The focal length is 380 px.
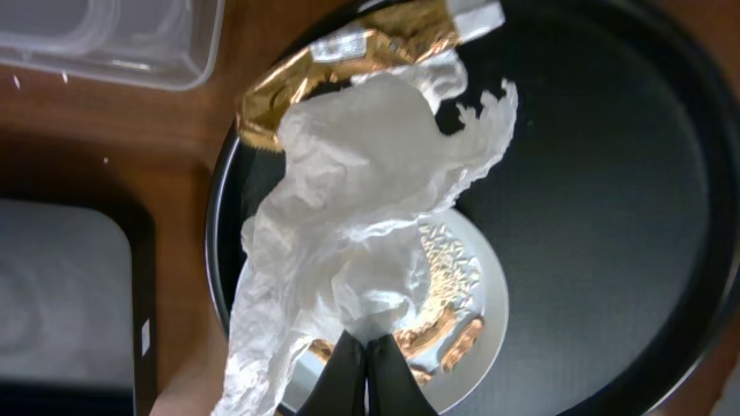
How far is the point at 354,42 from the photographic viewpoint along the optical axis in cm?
20.2

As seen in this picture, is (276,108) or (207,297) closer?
(276,108)

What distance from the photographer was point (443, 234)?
0.261 m

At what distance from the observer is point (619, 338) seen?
0.289 metres

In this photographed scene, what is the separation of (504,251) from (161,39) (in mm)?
267

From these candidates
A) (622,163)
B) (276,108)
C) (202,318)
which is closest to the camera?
(276,108)

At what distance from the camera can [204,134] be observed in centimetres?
24.9

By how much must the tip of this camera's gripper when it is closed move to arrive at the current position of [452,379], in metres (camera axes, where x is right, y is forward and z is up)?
(0.063, 0.193, -0.098)

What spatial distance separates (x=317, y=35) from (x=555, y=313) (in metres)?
0.256

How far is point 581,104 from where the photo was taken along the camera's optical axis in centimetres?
24.6

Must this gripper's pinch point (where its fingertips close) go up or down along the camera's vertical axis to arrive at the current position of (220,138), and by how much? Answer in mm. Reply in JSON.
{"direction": "up", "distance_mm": 81}

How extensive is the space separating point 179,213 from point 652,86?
32.7 cm

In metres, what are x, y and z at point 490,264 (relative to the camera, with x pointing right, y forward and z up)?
(0.085, 0.267, -0.039)

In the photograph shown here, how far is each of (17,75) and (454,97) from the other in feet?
0.921

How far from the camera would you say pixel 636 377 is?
0.293 m

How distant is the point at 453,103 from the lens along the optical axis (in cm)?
24.3

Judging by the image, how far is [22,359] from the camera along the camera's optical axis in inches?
11.23

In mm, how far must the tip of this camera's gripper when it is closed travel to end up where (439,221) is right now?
172

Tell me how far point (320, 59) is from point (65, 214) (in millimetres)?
211

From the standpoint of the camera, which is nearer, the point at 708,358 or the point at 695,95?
the point at 695,95

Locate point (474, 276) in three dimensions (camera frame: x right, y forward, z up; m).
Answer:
(0.074, 0.269, -0.049)

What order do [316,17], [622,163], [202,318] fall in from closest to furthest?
[316,17] < [622,163] < [202,318]

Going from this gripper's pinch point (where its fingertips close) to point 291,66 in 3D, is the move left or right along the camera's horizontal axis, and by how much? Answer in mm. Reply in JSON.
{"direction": "left", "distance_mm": 42}

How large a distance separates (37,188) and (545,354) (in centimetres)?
38.9

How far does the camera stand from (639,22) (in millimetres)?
220

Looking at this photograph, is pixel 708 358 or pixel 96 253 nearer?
pixel 96 253

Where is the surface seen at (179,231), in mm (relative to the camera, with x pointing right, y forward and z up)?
(-136, 264, -16)
